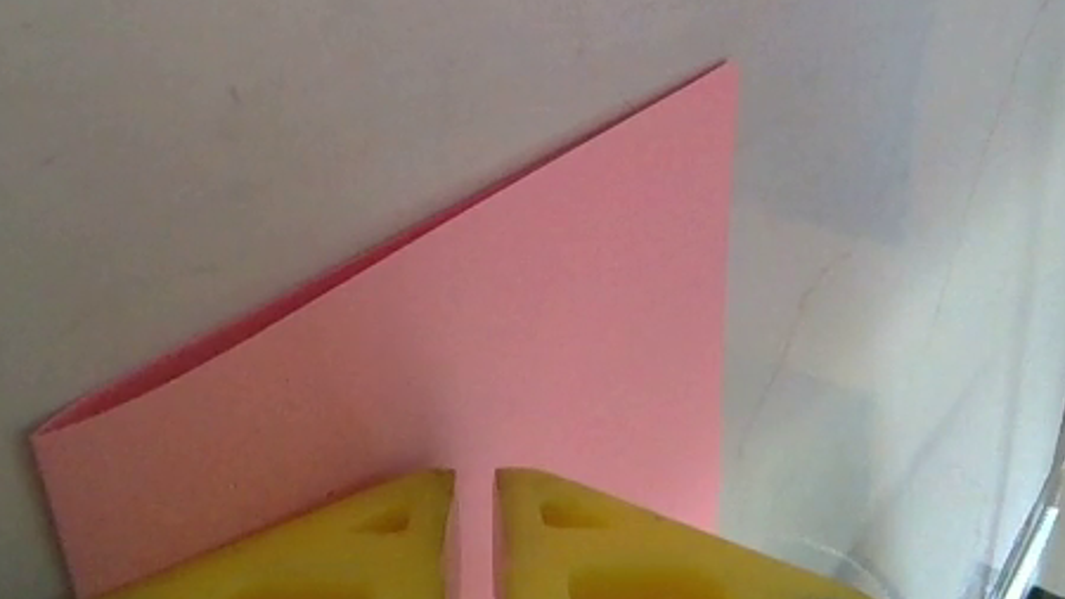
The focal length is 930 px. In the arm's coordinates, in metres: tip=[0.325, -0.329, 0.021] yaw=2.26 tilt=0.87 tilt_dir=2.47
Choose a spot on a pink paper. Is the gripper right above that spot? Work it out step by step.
Pink paper: at (540, 325)
Where the gripper would land: (431, 494)
Gap right in the picture ≈ 0.019 m
Gap up in the picture ≈ 0.013 m
Picture right, in the arm's axes = (cos(yaw), sin(yaw)) = (cos(2.26), sin(2.26)) = (-0.636, 0.772)
Picture up, in the arm's axes = (-sin(yaw), cos(yaw)) = (-0.772, -0.636)
Move = gap right * picture right + gap up * picture up = 0.019 * (-0.636, 0.772) + 0.013 * (-0.772, -0.636) = (-0.022, 0.006) m
New position = tip + move = (0.325, -0.329) + (-0.022, 0.006) = (0.303, -0.323) m
Length of the move = sqrt((-0.022)^2 + 0.006^2) = 0.023 m
Lined up (within 0.02 m)? 0.023 >= 0.02, so no
